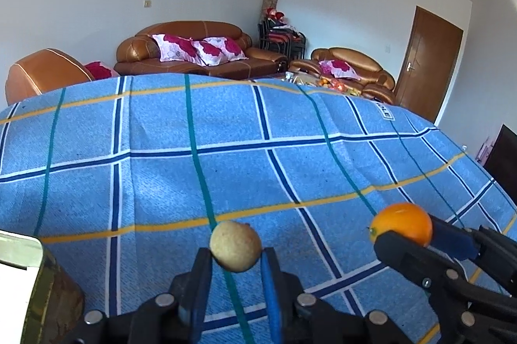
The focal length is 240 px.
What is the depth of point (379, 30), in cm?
256.8
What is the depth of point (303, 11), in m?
3.04
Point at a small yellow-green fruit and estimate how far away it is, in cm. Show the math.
Position in the image: (235, 242)
Opposite edges: (216, 226), (253, 264)
Apparent size = √((253 - 216)² + (264 - 226)²) = 53 px
Real size ≈ 2.6 cm
Distance from the camera = focal length · real size / apparent size = 240 · 2.6 / 53 = 11.8 cm
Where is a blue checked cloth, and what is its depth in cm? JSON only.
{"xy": [90, 169], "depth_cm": 19.3}
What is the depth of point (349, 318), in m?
0.07
